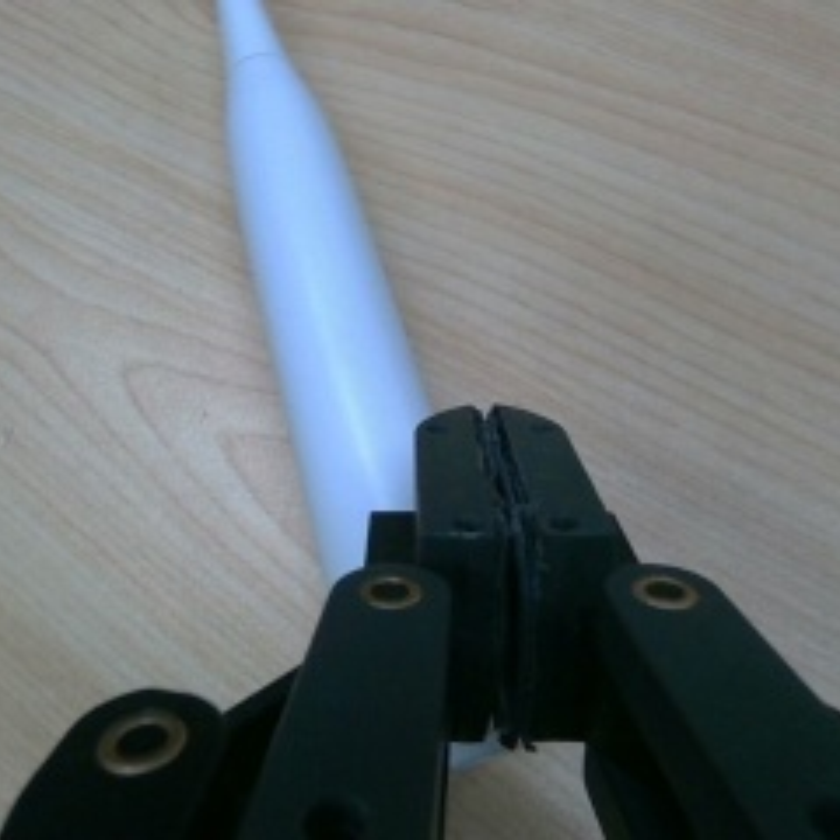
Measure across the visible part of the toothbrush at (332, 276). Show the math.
True span ≈ 2.4 cm
Opposite edges: (260, 294), (379, 265)
Span in pixels = √((379 - 260)² + (294 - 265)²) = 122 px
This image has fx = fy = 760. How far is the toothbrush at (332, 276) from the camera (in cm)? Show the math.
Depth = focal length × true span / span in pixels = 760 × 2.4 / 122 = 15.0 cm
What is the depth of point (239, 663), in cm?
12.9
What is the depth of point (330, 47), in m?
0.20
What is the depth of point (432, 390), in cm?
14.9
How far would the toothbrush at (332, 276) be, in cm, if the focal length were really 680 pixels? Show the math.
Depth = focal length × true span / span in pixels = 680 × 2.4 / 122 = 13.4 cm
